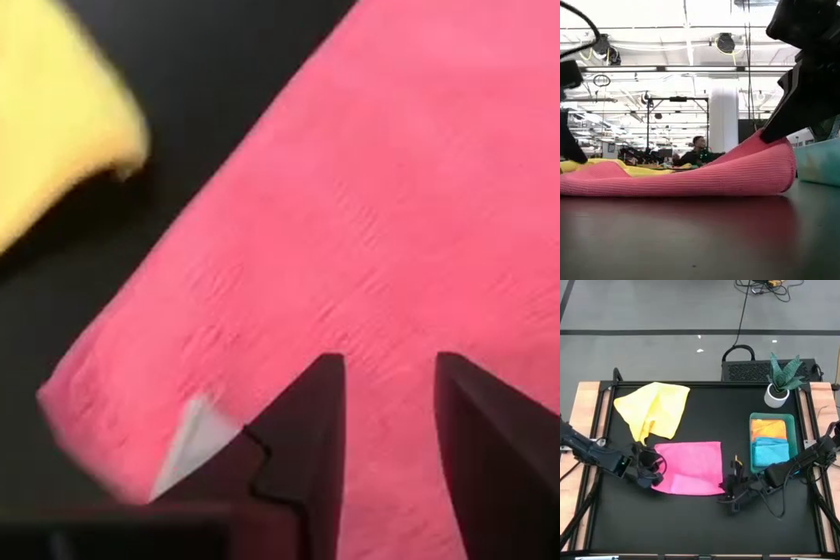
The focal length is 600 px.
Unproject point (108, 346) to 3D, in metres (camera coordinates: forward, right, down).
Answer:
(0.155, -0.042, 0.017)

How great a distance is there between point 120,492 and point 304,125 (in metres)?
0.105

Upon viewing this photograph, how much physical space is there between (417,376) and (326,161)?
2.49 inches

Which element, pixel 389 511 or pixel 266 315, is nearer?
pixel 389 511

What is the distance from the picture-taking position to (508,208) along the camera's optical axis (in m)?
0.147

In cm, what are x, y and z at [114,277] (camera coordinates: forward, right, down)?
(16.7, -4.4, 0.0)

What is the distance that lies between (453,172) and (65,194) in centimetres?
11.1

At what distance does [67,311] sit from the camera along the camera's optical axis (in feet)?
0.538

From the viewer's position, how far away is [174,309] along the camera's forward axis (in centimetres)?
15.2

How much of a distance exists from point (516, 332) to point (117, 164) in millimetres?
116

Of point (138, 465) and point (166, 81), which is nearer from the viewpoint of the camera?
point (138, 465)

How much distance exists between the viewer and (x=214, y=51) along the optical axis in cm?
20.0

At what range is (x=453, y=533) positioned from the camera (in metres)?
0.117

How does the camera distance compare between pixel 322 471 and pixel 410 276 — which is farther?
pixel 410 276

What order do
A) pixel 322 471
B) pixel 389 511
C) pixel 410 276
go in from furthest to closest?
pixel 410 276
pixel 389 511
pixel 322 471

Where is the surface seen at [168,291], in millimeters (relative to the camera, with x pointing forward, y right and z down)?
(156, -28, 3)

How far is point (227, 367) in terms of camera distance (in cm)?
14.2

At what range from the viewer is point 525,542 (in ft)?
0.215

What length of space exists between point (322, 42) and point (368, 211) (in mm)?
75

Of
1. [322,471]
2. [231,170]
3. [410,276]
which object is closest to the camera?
[322,471]

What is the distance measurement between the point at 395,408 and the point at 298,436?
6.5cm

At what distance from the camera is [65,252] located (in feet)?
0.567

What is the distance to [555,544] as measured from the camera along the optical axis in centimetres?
5.9
